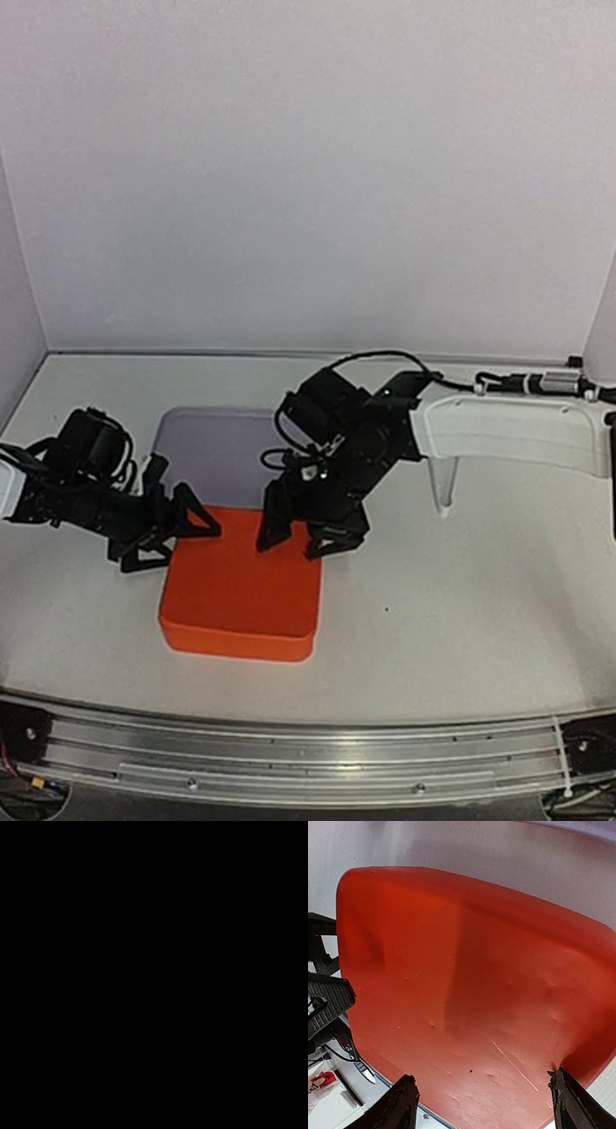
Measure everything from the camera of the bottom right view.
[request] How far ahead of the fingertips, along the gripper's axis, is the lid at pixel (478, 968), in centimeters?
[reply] 2.2 centimeters along the approach axis.
